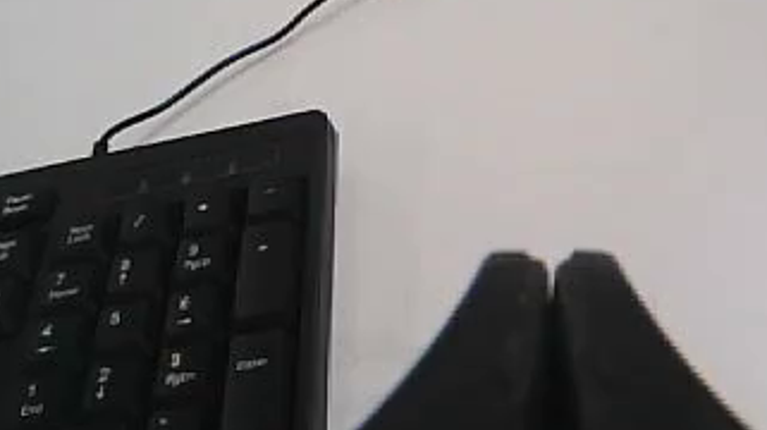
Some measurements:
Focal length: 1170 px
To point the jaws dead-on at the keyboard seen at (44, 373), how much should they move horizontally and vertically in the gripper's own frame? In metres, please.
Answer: left: 0.129, down: 0.111
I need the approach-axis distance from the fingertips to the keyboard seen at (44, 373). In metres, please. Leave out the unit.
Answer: 0.166
